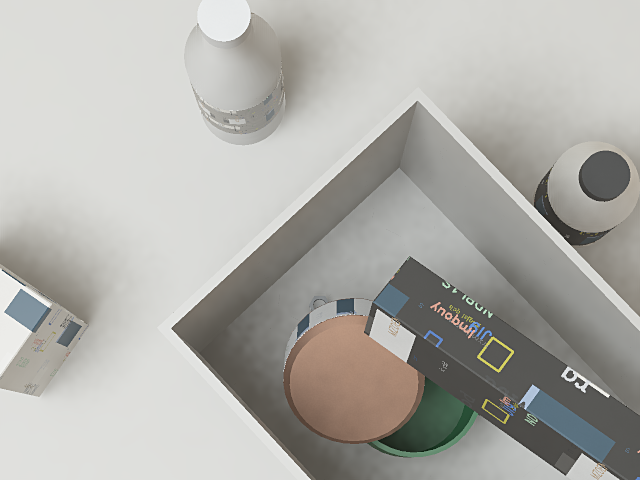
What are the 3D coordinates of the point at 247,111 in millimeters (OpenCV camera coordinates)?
(-46, -82, 1043)

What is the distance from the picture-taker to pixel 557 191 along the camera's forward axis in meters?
1.046

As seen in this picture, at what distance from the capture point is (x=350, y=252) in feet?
3.731

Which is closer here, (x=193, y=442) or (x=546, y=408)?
(x=546, y=408)

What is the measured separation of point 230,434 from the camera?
1.124 meters

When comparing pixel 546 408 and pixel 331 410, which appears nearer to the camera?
pixel 546 408

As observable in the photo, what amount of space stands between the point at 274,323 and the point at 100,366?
123 mm

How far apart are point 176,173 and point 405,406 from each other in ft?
0.867

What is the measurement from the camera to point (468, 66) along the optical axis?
1.158 meters

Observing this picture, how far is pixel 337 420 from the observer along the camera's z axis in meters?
0.992

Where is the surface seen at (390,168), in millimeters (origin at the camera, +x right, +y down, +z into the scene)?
(47, -48, 1107)

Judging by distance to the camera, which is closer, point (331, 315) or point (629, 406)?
point (331, 315)

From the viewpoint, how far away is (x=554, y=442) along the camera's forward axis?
3.001ft

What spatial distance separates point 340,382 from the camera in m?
0.983

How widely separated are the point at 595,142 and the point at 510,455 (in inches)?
8.82

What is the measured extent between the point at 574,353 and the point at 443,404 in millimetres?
97

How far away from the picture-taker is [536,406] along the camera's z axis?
90.7 cm
